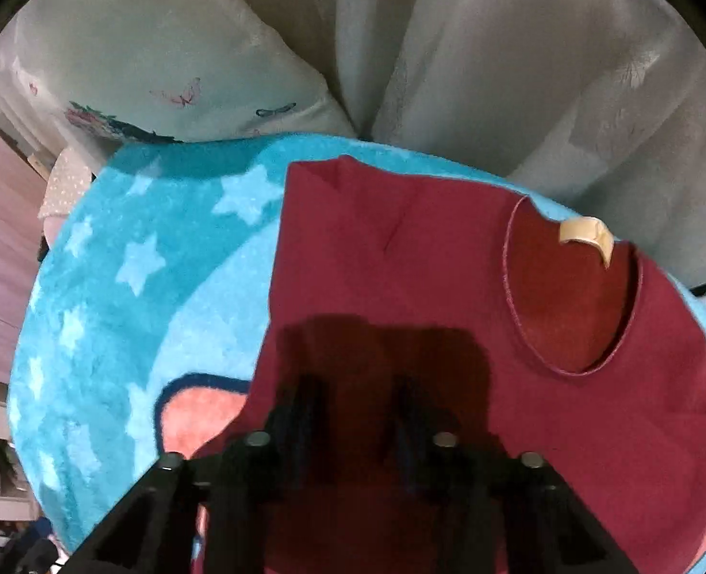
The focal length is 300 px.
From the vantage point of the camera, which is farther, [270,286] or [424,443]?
[270,286]

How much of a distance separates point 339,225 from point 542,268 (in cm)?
10.5

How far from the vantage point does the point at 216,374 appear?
14.3 centimetres

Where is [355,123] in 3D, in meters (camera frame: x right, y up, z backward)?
(0.003, 0.152, -0.242)

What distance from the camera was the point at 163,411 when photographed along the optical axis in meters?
0.137

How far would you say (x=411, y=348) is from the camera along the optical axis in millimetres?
123

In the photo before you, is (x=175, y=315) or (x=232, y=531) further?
(x=175, y=315)

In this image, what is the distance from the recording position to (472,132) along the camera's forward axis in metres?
0.193

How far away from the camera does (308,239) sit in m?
0.140

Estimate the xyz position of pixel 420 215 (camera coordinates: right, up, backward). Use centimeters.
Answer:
(3.5, 3.7, -14.8)

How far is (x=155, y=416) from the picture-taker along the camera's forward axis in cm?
13.7

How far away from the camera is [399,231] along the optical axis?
146 millimetres

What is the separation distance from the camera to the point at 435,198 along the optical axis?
151mm

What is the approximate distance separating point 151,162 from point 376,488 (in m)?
0.337

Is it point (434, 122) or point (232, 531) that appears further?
point (434, 122)

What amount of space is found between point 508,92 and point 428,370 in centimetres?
18.3

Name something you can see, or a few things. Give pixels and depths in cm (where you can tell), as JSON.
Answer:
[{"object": "curtain", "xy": [520, 69]}, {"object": "star-patterned blanket", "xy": [112, 282], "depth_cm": 18.2}, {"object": "red shirt", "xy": [400, 272], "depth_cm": 13.7}]
